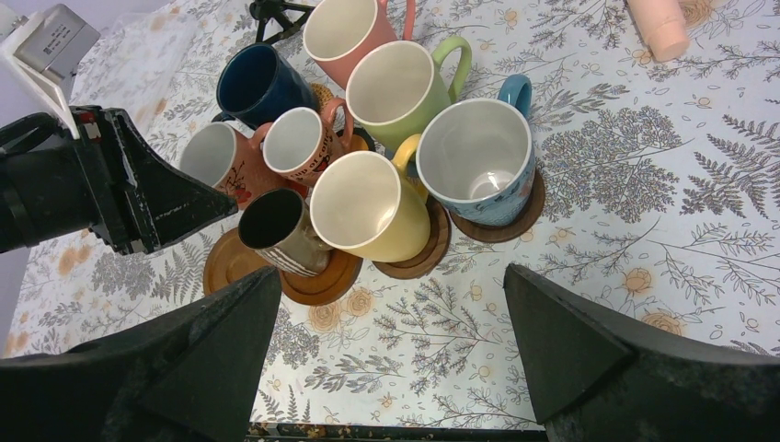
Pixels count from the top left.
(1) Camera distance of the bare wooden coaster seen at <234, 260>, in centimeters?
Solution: 48.2 cm
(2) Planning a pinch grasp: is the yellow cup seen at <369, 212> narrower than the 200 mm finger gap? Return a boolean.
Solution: True
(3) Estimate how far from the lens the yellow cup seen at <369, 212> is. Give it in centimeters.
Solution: 38.4 cm
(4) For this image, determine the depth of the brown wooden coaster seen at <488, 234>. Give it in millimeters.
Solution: 364 mm
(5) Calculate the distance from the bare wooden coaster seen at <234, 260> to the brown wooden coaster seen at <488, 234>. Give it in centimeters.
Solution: 30.6 cm
